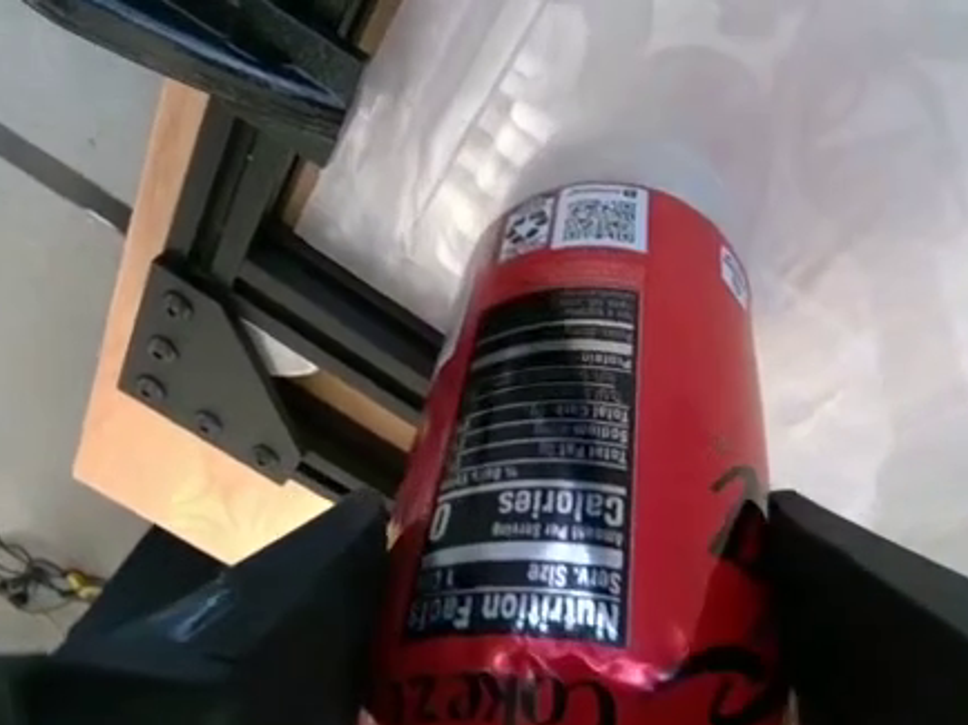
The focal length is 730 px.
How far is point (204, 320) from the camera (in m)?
0.191
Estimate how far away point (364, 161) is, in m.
0.173
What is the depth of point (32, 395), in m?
1.687
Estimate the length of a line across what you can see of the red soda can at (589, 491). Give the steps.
Actual size: about 5.4 cm
Opposite edges: (400, 491), (768, 491)
Apparent size = 768 - 400 = 368 px
